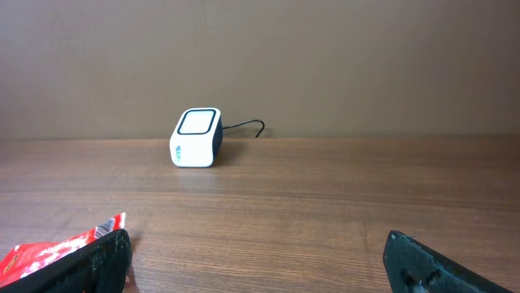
Could you estimate how far the red bag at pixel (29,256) is from the camera? Round it.
=> It's 30 cm away.
Is the red bag positioned to the left or right of the gripper in this frame?
=> Left for the red bag.
